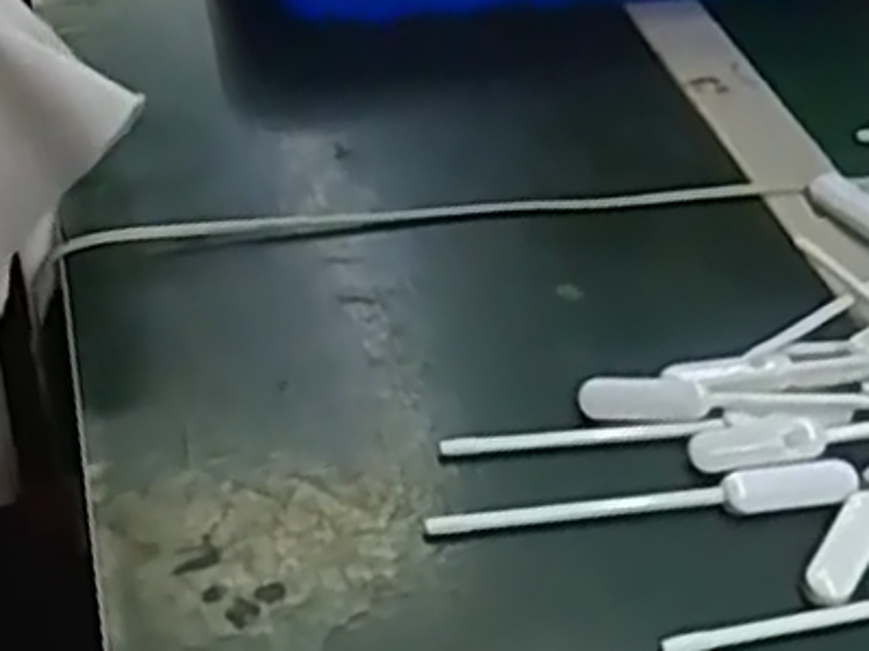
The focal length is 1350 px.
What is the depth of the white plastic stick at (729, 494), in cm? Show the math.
Opposite edges: (425, 535), (857, 478)
Physical span ≈ 14.3 cm
Span in the image = √((857 - 425)² + (535 - 478)²) = 436 px
Distance from the camera = focal length × physical span / span in the image = 1350 × 14.3 / 436 = 44.3 cm
